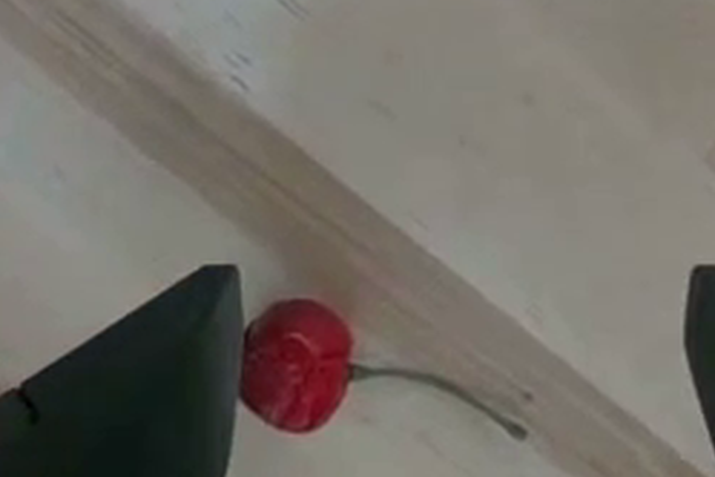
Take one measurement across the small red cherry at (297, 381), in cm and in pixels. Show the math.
True size ≈ 2.3 cm
Edge pixels: (297, 300), (297, 432)
Size in pixels = 432 − 300 = 132 px
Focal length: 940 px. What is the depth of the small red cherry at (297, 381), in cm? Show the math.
Distance = focal length × true size ÷ size in pixels = 940 × 2.3 ÷ 132 = 16.4 cm
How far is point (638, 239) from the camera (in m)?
0.170
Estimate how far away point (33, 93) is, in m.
0.169
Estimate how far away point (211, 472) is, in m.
0.091
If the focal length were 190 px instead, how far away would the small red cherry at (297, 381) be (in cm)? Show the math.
Distance = focal length × true size ÷ size in pixels = 190 × 2.3 ÷ 132 = 3.3 cm
